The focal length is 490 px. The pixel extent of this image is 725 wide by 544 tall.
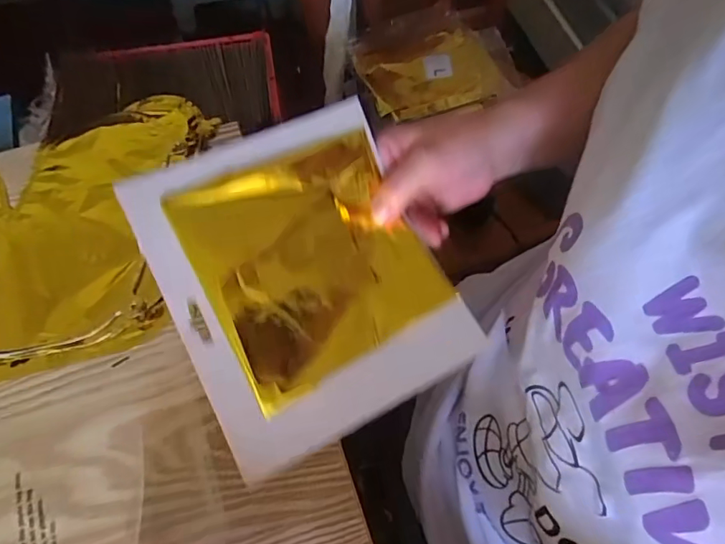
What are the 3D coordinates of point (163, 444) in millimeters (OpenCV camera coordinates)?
(-132, 114, 329)

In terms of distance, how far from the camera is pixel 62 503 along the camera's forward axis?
318 mm

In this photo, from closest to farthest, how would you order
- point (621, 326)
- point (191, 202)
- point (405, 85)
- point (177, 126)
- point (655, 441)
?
point (655, 441), point (621, 326), point (191, 202), point (177, 126), point (405, 85)

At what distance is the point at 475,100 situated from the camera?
82.9cm

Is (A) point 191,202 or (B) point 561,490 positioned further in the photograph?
(A) point 191,202

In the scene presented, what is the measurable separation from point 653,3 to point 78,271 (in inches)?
18.34

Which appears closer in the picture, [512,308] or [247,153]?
[247,153]

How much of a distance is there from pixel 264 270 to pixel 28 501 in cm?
21.2

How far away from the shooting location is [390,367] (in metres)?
0.300

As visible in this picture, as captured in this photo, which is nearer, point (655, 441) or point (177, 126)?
point (655, 441)

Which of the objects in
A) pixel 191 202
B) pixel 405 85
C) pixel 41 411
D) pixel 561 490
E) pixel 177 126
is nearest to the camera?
pixel 561 490

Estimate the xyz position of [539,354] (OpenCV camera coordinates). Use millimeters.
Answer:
(99, 46, 275)

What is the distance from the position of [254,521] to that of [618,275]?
254 mm

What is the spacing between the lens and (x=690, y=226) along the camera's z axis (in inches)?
8.22

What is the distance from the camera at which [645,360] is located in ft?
0.697

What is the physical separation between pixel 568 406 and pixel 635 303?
0.064 m

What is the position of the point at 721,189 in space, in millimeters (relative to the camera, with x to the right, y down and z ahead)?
(149, -34, 202)

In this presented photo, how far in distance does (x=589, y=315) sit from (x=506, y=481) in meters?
0.173

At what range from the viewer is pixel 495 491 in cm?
35.0

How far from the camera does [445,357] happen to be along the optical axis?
30.3 cm

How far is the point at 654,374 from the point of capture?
20.8 centimetres

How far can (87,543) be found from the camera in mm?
307

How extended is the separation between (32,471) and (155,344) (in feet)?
0.353
